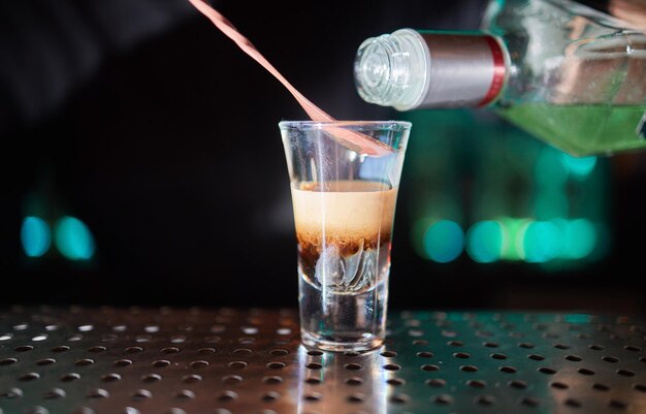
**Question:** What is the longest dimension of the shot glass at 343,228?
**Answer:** At its longest, the shot glass at 343,228 measures roughly 3 in.

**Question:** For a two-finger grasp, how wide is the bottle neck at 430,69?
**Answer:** Measured across, the bottle neck at 430,69 comes to 1 in.

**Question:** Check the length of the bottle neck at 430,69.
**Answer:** The longest visible dimension of the bottle neck at 430,69 is 2 in.

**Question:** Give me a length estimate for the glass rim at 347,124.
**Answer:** At its longest, the glass rim at 347,124 measures roughly 2 in.

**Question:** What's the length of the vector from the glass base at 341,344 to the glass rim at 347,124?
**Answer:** As the crow flies, the glass base at 341,344 to the glass rim at 347,124 is 3 in.

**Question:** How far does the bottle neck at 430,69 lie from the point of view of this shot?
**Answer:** The bottle neck at 430,69 has a depth from the camera of 14 in.

